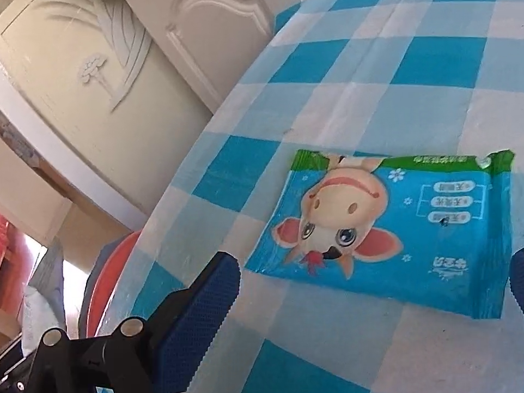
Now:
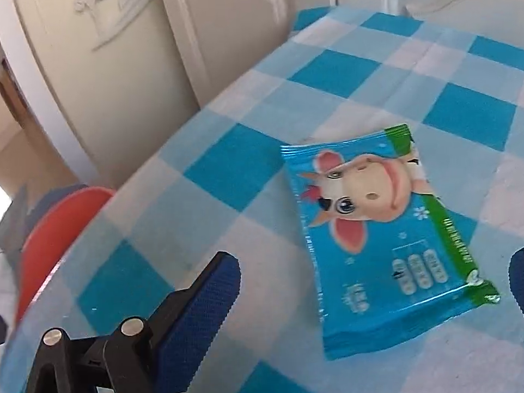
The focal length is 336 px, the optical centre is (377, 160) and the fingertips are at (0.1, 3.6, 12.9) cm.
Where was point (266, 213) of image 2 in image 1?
[260, 208]
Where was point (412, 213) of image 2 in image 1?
[388, 176]
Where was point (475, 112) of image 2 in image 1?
[443, 57]
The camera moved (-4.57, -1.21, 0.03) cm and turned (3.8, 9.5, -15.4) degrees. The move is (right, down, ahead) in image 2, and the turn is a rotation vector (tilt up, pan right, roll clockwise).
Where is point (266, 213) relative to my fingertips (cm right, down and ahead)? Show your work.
In image 1: (260, 208)
Lens distortion: small
Without the rotation = (260, 208) rotated by (-3.8, -9.5, 15.4) degrees = (179, 192)
Disparity in x = 179 - 266 = -87 px
Pixels from centre = 179 - 377 = -198 px
Depth = (focal length * move right - pixels from centre * move ahead) / disparity = (336 * (-4.57) - (-198) * 0.03) / (-87) = (-1535.52 - (-5.94)) / (-87) = -1529.58 / (-87) = 17.6 cm
Right of the camera: about -6.1 cm
Down from the camera: about 2.9 cm
From the fingertips = (right, down, depth) - fingertips = (-6.1, 2.9, 17.6) - (0.1, 3.6, 12.9) = (-6.2, -0.7, 4.7) cm
Would the fingertips close on that exact spot? no
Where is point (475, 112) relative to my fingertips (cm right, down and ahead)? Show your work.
In image 1: (443, 57)
Lens distortion: small
Without the rotation = (443, 57) rotated by (-3.8, -9.5, 15.4) degrees = (407, 96)
Disparity in x = 407 - 475 = -68 px
Pixels from centre = 407 - 377 = 30 px
Depth = (focal length * move right - pixels from centre * move ahead) / disparity = (336 * (-4.57) - 30 * 0.03) / (-68) = (-1535.52 - 0.9) / (-68) = -1536.42 / (-68) = 22.6 cm
Right of the camera: about 6.8 cm
Down from the camera: about -3.3 cm
From the fingertips = (right, down, depth) - fingertips = (6.8, -3.3, 22.6) - (0.1, 3.6, 12.9) = (6.7, -6.9, 9.7) cm
Would the fingertips close on that exact spot? no
